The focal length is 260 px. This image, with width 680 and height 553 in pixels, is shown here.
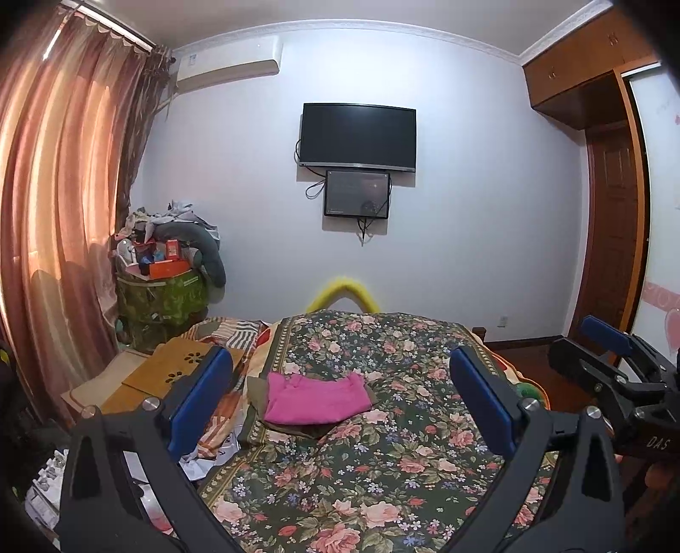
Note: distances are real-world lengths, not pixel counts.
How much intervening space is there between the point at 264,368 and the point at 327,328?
0.291m

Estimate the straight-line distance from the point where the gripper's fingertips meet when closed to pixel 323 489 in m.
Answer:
0.344

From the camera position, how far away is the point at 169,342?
33.27 inches

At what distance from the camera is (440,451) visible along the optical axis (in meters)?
0.401

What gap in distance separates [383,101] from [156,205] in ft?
6.144

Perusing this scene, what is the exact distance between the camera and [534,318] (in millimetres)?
1817

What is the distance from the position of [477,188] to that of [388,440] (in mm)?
1716

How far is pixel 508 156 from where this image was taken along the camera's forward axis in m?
1.528

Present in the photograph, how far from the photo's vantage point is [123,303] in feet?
4.264

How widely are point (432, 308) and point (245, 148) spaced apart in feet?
5.693

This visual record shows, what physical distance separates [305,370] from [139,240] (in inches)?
62.42

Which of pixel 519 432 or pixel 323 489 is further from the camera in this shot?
pixel 323 489

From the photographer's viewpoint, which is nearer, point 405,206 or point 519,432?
point 519,432

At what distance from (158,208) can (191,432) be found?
7.185 feet

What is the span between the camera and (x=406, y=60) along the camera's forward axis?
4.559ft

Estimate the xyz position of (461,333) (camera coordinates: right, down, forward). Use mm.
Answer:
(456, 225, 906)

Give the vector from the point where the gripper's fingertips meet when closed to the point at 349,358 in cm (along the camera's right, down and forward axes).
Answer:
(2.7, 24.6, 71.6)

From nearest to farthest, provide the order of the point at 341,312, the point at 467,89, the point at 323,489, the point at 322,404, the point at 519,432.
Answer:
the point at 519,432 → the point at 323,489 → the point at 322,404 → the point at 341,312 → the point at 467,89

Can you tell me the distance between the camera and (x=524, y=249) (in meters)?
1.681

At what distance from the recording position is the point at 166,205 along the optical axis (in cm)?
165.3

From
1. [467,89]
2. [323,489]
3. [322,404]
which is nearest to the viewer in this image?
[323,489]

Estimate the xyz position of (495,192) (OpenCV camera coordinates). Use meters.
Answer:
(1.114, -0.594, 1.595)

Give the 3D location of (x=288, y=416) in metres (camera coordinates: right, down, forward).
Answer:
(-0.121, 0.323, 0.523)

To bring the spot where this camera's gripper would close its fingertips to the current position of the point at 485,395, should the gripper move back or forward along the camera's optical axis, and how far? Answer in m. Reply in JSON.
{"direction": "back", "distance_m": 0.043}

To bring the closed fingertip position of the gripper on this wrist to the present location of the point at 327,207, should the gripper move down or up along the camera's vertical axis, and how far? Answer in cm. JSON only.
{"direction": "up", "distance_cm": 44.5}

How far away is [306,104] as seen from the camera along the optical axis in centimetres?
143.5

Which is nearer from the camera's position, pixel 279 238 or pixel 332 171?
pixel 332 171
